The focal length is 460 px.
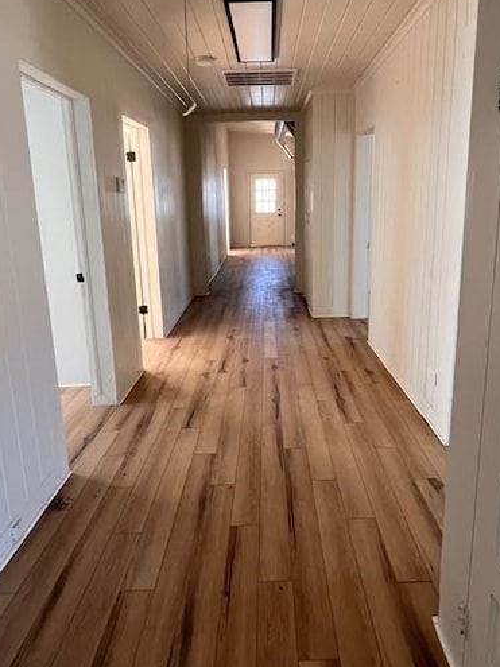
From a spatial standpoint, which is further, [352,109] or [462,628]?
[352,109]

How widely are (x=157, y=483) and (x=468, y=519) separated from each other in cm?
161

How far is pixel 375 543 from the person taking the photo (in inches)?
78.4

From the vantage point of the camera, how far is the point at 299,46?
3393mm

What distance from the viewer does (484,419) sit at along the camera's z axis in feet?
3.86

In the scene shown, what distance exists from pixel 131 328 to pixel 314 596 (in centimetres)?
250

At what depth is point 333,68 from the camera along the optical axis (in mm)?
3981

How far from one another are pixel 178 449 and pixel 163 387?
956 mm

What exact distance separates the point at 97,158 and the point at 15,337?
1.47 meters

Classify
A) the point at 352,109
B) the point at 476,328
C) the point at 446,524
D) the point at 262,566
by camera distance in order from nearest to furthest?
the point at 476,328 → the point at 446,524 → the point at 262,566 → the point at 352,109

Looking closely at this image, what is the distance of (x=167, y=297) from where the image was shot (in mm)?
5031

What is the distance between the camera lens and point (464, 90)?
2.15 metres

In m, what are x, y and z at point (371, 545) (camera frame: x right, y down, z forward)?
(0.51, 0.87, 1.99)

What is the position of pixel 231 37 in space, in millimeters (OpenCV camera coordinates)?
(-131, -2127, 3137)

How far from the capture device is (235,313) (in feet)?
18.8

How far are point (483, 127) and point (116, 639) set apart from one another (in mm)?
1909

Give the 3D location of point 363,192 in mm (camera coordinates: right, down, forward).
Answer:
(1226, -1544, 4813)

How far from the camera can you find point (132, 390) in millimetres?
3632

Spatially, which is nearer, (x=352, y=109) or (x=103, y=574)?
(x=103, y=574)

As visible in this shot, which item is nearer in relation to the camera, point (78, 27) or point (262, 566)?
point (262, 566)

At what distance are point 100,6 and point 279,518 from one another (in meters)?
3.00

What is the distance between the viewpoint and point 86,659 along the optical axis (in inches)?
62.2

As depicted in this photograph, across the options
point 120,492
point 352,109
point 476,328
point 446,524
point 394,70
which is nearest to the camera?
point 476,328
